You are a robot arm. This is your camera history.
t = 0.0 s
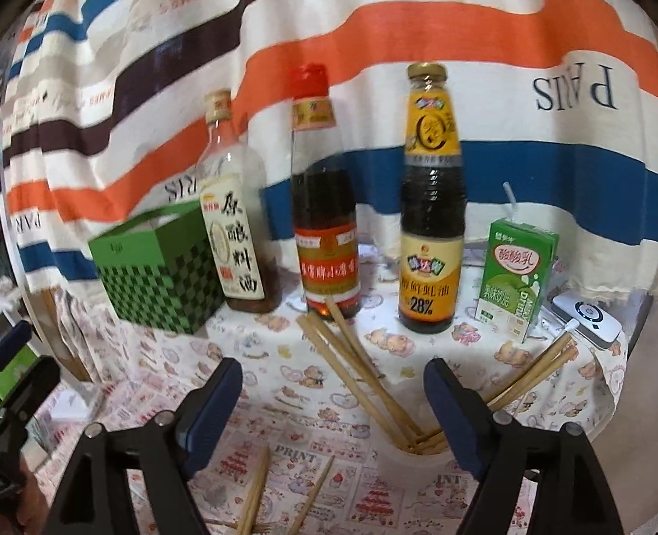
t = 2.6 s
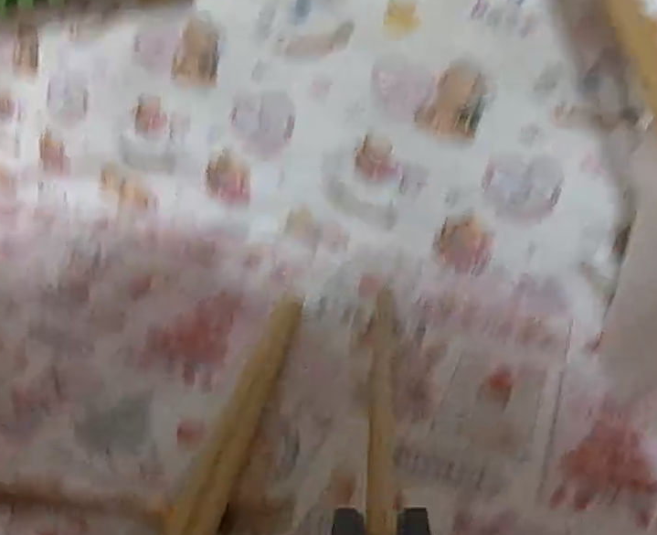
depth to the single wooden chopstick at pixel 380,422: 6.4 in.
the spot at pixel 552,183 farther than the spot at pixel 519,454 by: 2.6 in.
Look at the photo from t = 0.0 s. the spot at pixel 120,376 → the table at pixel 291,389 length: 18.7 in.
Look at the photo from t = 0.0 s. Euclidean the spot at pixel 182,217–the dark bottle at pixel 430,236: 9.7 in.
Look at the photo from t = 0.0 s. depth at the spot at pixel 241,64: 10.2 in.
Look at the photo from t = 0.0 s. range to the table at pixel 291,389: 12.3 in.
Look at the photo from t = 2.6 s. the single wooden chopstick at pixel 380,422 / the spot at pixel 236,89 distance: 7.4 in.
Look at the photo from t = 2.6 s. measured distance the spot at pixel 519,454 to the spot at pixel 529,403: 1.1 in.
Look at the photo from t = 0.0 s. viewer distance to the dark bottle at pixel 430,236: 8.3 in.
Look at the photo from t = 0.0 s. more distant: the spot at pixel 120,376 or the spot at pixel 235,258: The spot at pixel 120,376.
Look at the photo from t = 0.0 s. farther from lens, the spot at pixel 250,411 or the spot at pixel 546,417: The spot at pixel 250,411.
